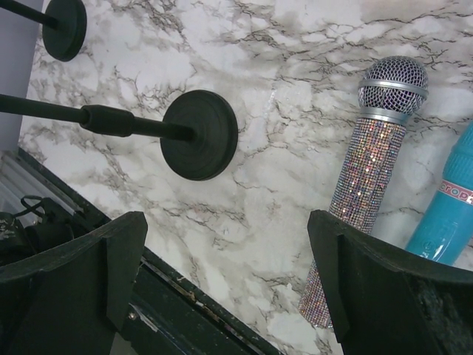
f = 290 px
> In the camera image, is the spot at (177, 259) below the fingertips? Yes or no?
yes
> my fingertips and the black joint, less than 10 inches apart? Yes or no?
yes
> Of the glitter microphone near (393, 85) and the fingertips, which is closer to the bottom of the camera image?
the fingertips
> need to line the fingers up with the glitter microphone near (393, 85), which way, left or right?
right
